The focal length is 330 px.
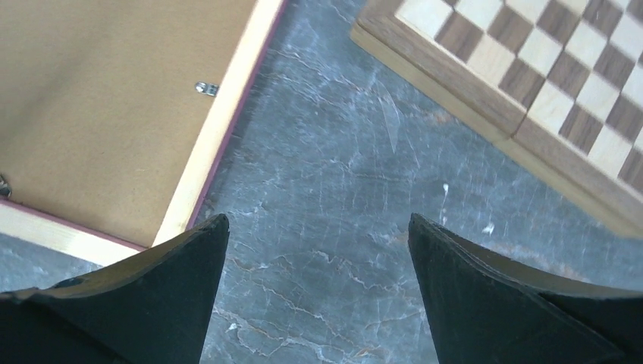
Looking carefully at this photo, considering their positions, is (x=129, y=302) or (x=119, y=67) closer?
(x=129, y=302)

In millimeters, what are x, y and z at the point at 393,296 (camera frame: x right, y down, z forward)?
(54, 84, 241)

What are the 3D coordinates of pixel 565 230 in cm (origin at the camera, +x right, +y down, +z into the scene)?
(20.2, 3.8, 26.7)

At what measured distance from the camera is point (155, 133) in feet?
0.712

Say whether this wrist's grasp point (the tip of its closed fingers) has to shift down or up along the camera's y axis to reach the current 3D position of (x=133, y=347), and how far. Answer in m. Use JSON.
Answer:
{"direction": "down", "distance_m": 0.021}

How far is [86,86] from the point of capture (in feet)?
0.698

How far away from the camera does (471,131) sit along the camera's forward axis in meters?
0.261

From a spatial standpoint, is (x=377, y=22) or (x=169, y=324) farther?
(x=377, y=22)

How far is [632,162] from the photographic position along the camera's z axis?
252mm

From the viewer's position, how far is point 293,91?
0.243 m

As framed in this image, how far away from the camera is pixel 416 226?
5.42 inches

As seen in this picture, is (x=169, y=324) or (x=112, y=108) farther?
(x=112, y=108)

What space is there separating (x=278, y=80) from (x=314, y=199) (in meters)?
0.091

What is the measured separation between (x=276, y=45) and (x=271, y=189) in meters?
0.107

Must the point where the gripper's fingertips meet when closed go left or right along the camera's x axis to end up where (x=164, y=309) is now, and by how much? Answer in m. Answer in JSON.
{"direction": "left", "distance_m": 0.041}

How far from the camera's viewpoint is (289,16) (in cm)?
24.7

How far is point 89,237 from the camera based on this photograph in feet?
0.649

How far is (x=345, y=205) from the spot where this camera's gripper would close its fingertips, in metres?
0.094

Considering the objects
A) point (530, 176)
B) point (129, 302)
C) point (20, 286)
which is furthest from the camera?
point (530, 176)

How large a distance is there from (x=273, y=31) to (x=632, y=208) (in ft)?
1.002

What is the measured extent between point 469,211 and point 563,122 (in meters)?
0.096

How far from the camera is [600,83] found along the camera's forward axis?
0.252m

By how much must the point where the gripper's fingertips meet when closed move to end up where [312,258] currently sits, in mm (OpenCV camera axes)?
(-4, 37, 85)

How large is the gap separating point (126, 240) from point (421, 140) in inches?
8.72

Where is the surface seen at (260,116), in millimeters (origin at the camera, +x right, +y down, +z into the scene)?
(-43, -49, 238)

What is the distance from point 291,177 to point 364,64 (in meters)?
0.104

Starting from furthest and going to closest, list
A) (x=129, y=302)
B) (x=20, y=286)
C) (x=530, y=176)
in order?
(x=530, y=176), (x=20, y=286), (x=129, y=302)
